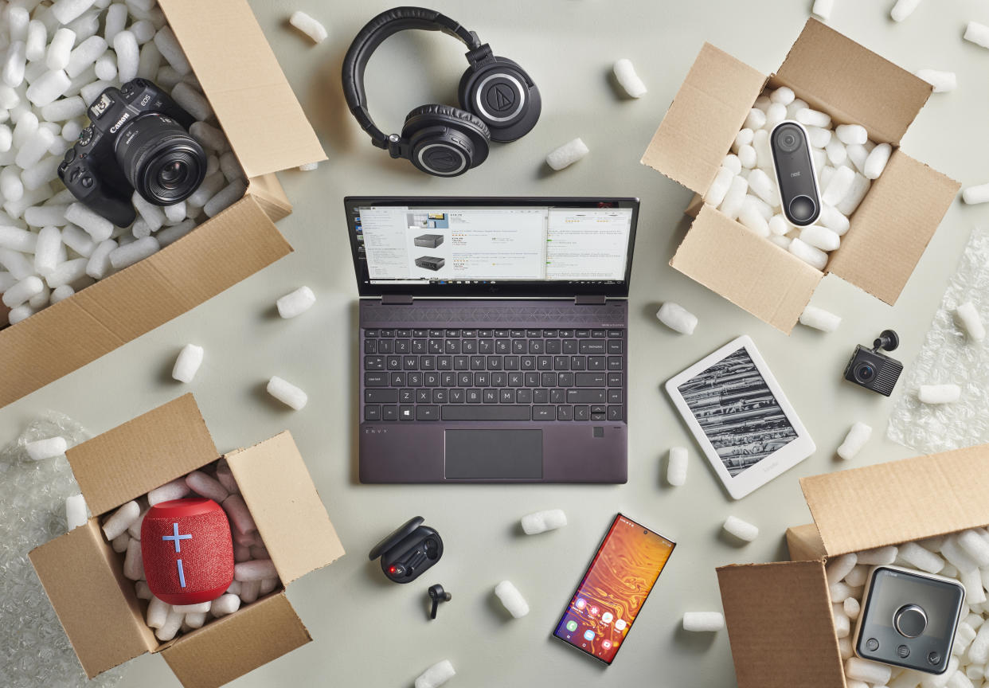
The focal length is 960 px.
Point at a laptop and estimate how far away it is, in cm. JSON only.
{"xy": [493, 337], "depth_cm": 108.5}
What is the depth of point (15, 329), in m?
0.97
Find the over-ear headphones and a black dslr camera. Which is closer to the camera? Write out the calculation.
Over-ear headphones: at (445, 123), depth ≈ 101.0 cm
Black dslr camera: at (134, 152), depth ≈ 91.7 cm
Comparison: 91.7 < 101.0
Answer: black dslr camera
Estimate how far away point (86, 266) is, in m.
0.97
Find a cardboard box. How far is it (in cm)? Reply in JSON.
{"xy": [846, 102], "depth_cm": 97.3}
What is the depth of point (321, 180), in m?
1.11
